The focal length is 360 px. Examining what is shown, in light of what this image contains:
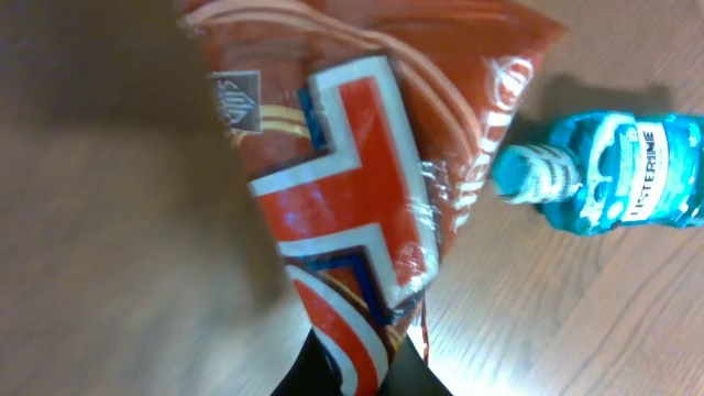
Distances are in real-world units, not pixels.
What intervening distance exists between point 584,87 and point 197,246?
25.6cm

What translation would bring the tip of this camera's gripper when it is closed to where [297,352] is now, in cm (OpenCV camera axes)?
(-2.7, 4.8, 9.3)

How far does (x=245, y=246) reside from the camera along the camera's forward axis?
0.17 metres

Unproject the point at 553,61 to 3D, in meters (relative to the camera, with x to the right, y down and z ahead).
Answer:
(0.129, -0.085, 0.223)

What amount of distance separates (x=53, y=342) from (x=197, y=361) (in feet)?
0.19

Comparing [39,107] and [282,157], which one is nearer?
[282,157]

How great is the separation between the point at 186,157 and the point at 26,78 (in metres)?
0.06

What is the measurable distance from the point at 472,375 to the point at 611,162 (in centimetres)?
15.6

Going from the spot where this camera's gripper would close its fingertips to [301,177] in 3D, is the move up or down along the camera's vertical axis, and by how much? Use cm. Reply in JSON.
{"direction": "up", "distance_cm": 3.8}

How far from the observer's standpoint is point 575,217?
0.20 metres

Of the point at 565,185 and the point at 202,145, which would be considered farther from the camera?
the point at 565,185

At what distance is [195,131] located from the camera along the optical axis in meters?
0.16

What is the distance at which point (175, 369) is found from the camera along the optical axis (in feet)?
0.55

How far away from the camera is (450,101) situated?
2.24 inches

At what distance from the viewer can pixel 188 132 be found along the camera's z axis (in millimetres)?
155

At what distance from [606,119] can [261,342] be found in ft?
0.73

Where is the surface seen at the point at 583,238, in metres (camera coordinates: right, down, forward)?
(0.170, 0.030, 0.257)

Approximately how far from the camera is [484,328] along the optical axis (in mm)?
233

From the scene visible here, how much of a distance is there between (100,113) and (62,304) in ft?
0.27

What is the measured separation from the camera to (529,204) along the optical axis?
233 mm

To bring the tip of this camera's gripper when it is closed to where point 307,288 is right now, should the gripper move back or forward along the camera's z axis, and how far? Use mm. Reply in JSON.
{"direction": "back", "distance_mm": 36}

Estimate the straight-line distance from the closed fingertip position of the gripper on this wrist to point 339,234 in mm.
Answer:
47

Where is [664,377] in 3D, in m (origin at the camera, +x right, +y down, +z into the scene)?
(0.284, 0.163, 0.318)

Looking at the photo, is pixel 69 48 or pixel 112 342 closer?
pixel 69 48

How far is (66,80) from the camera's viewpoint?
136mm

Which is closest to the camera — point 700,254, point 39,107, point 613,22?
point 39,107

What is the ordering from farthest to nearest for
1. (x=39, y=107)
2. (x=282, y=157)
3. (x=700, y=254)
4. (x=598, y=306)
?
1. (x=700, y=254)
2. (x=598, y=306)
3. (x=39, y=107)
4. (x=282, y=157)
